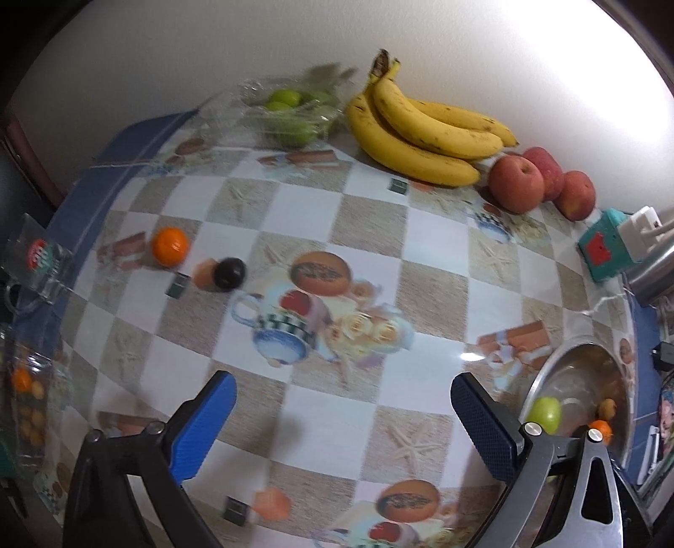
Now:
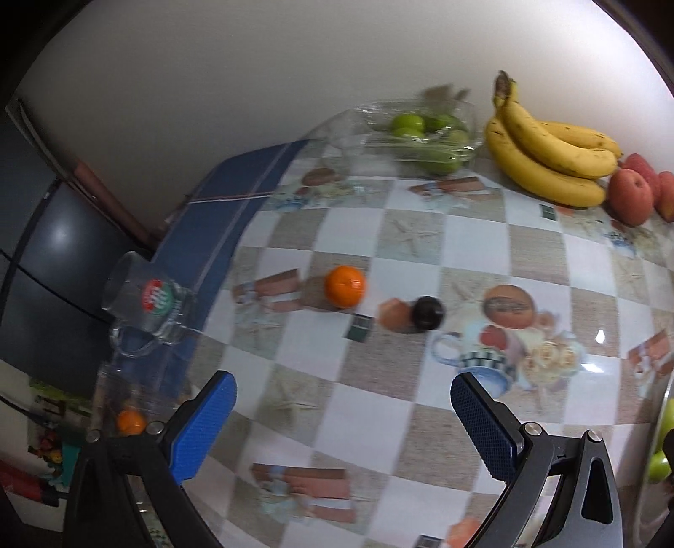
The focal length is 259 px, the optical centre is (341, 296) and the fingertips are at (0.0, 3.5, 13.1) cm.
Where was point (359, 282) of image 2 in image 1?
[181, 243]
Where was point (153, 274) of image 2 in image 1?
[40, 234]
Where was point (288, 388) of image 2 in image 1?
[122, 340]
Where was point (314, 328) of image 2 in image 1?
[146, 285]
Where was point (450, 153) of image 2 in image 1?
[305, 125]
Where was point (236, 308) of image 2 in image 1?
[98, 267]
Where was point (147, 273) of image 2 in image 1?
[34, 234]
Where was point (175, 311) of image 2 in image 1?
[54, 270]
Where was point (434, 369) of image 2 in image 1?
[233, 328]
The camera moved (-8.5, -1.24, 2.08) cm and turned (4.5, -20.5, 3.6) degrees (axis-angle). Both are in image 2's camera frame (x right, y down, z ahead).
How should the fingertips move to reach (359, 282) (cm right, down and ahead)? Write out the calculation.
In image 1: (181, 243)
Lens distortion: too large to triangulate
Depth ≈ 21.7 cm
Right of the camera = (x − centre x) × depth ÷ focal length = (359 − 341) × 21.7 ÷ 259 = 1.5 cm
Down from the camera = (y − centre y) × depth ÷ focal length = (282 − 296) × 21.7 ÷ 259 = -1.2 cm
Offset = (right, down, depth) − fingertips = (1.5, -1.2, 21.7) − (0.0, 3.5, 13.1) = (1.5, -4.7, 8.6) cm
If I closed now, would that point be between the fingertips? no
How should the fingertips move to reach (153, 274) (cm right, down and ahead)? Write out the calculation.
In image 1: (40, 234)
Lens distortion: too large to triangulate
Depth ≈ 24.2 cm
Right of the camera ≈ -21.7 cm
Down from the camera ≈ -2.6 cm
Offset = (right, down, depth) − fingertips = (-21.7, -2.6, 24.2) − (0.0, 3.5, 13.1) = (-21.7, -6.1, 11.1) cm
If I closed now, would that point be between the fingertips? no
